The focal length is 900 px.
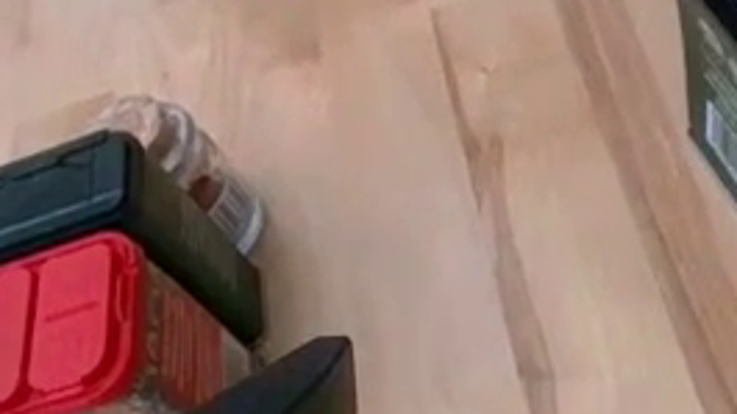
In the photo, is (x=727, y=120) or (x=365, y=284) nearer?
(x=727, y=120)

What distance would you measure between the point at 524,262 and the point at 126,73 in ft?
0.690

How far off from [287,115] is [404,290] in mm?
99

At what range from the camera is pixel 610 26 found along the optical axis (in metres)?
0.325

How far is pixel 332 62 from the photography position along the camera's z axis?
36.6 cm

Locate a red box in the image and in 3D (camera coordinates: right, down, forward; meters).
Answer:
(65,348), at (-0.070, 0.034, 0.222)

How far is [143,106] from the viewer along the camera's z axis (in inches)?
11.64

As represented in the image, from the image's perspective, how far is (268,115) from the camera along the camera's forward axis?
1.187 feet

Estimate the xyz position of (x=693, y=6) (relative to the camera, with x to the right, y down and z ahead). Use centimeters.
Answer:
(8.5, -5.2, 22.7)

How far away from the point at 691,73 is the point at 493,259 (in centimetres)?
8.4

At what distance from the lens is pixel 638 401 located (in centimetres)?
24.4

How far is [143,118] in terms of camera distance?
0.291 metres

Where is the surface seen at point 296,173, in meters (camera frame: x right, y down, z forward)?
(-0.025, -0.012, 0.339)

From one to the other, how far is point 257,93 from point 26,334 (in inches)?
6.52

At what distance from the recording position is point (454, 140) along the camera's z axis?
0.321m

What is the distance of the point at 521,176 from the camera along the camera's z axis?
30.1cm

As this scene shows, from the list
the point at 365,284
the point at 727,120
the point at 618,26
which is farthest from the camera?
the point at 618,26
